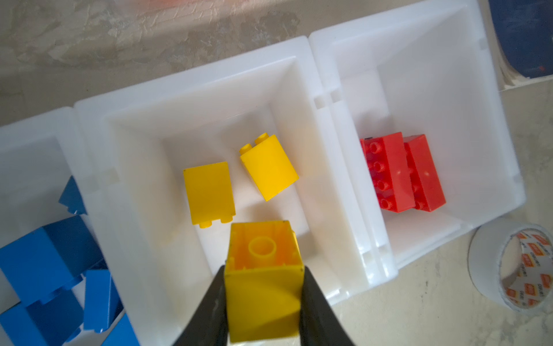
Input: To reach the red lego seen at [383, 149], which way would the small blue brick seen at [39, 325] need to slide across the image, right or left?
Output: Right.
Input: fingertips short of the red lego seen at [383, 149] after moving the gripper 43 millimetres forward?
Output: Yes.
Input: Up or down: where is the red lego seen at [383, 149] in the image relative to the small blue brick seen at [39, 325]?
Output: Up.
